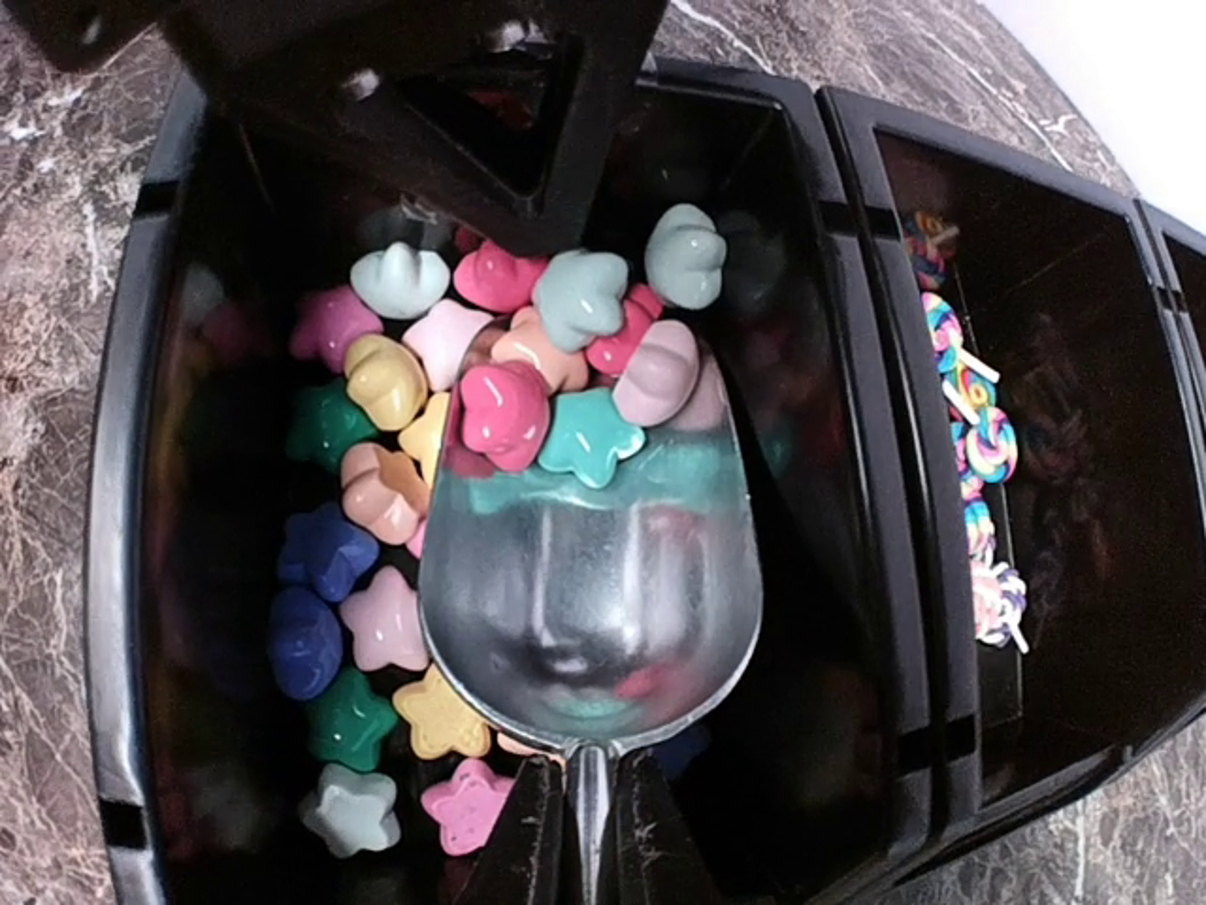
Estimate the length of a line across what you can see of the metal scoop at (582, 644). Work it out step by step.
Physical size ~ 5.3 cm
Opposite edges: (432, 654), (755, 633)
Size in pixels = sqrt((755 - 432)**2 + (654 - 633)**2) = 324 px
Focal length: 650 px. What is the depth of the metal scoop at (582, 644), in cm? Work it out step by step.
Distance from the camera = focal length * physical size / size in pixels = 650 * 5.3 / 324 = 10.6 cm
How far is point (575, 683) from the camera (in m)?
0.103
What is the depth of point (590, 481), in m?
0.129
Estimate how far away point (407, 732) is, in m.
0.135
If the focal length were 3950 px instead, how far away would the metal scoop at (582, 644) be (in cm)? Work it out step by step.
Distance from the camera = focal length * physical size / size in pixels = 3950 * 5.3 / 324 = 64.6 cm
